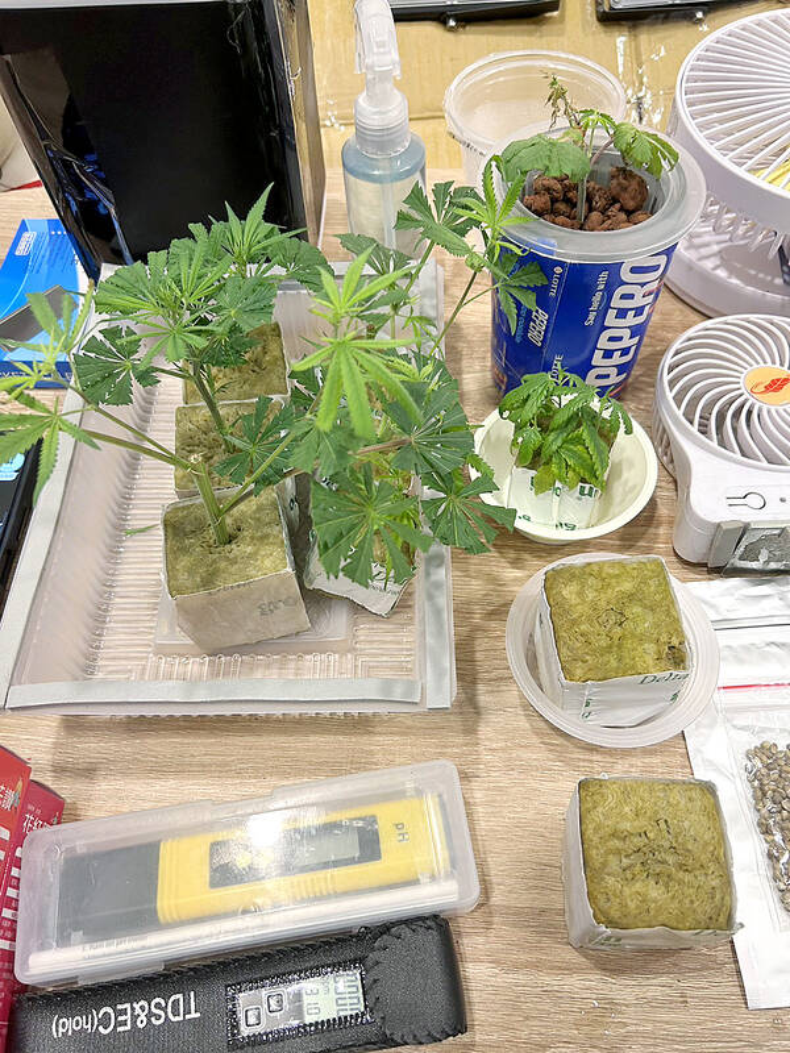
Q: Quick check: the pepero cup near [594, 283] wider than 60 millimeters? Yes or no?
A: Yes
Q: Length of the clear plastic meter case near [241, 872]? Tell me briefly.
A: Probably 202 millimeters.
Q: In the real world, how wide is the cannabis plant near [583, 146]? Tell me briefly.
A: 82 millimeters
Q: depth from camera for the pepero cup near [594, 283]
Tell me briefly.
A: Somewhere near 554 millimeters.
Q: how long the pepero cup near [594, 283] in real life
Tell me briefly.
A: I'd say 149 millimeters.
